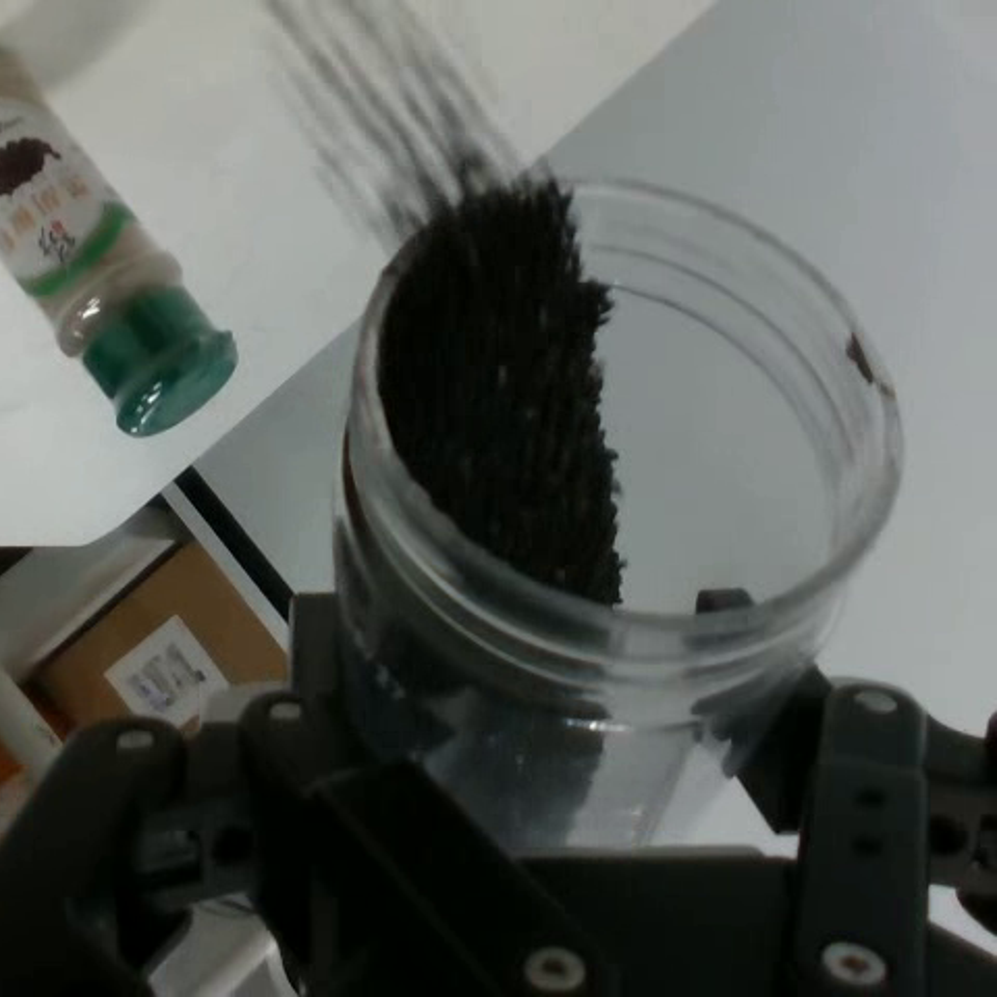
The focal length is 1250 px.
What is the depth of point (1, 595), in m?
1.187
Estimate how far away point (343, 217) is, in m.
0.601
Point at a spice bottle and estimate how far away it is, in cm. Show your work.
Pixel: (69, 254)
Opposite edges: (14, 278), (119, 199)
Span in pixels = √((119 - 14)² + (278 - 199)²) = 131 px
Physical span ≈ 3.4 cm
Distance = focal length · physical span / span in pixels = 1250 · 3.4 / 131 = 32.4 cm
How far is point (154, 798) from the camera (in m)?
0.131
